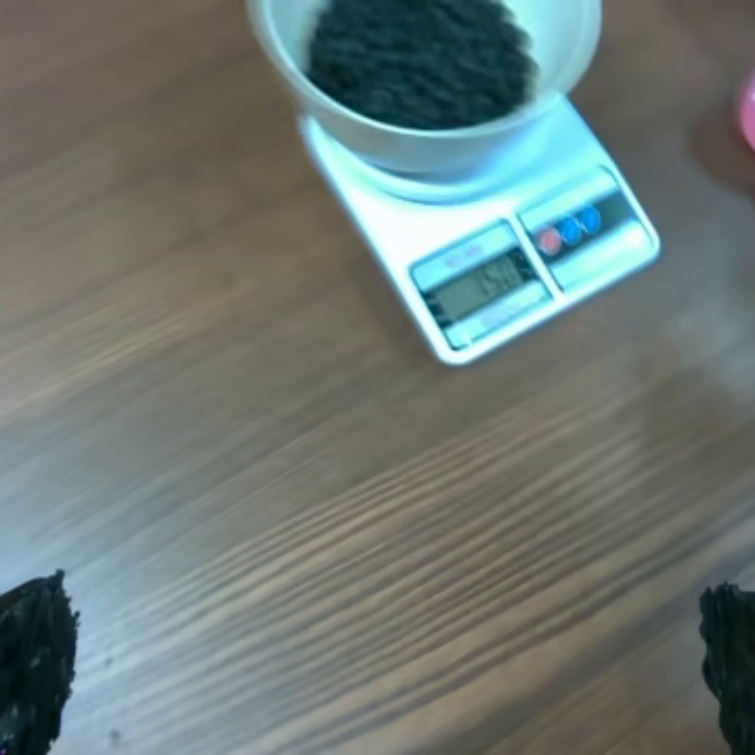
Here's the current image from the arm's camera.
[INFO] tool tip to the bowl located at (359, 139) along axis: 0.28 metres
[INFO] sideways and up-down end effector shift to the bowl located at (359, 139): 0.02 metres left, 0.03 metres up
